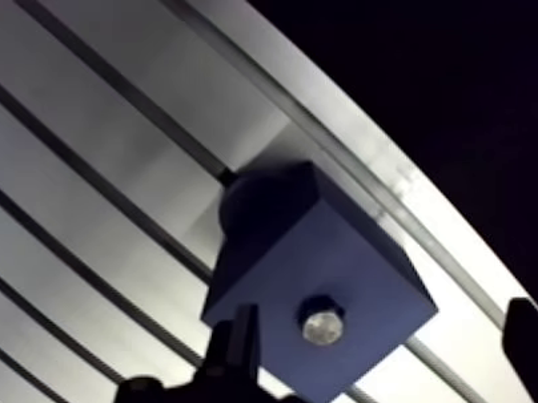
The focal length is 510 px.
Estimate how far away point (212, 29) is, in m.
0.240
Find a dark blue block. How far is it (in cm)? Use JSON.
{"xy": [308, 249], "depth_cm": 20.5}
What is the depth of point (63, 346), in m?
0.304
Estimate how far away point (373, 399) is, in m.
0.328
